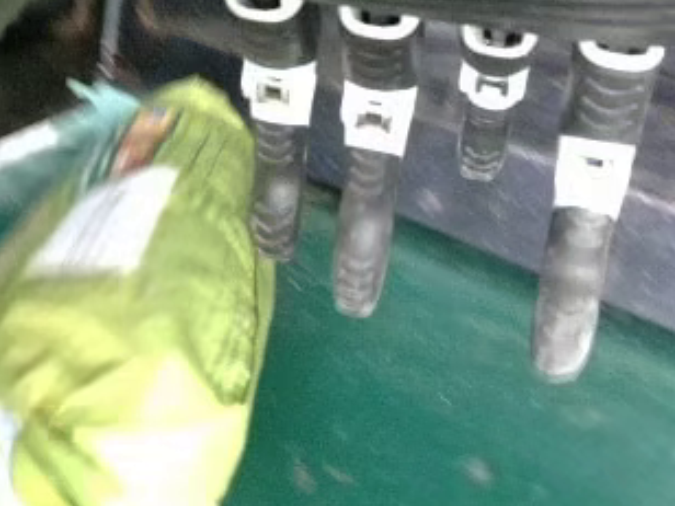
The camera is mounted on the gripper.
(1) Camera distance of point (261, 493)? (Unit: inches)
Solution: 6.0
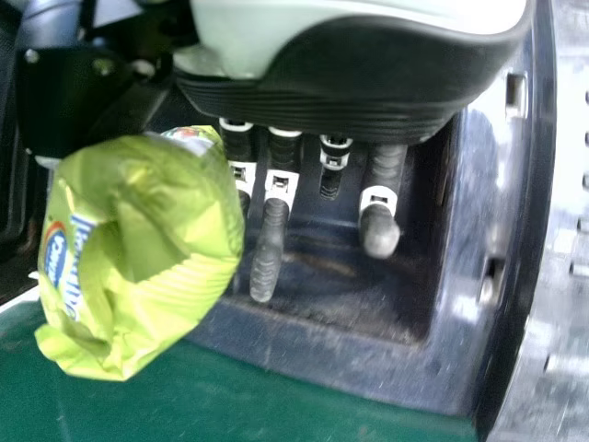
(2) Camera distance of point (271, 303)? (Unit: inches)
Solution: 8.2
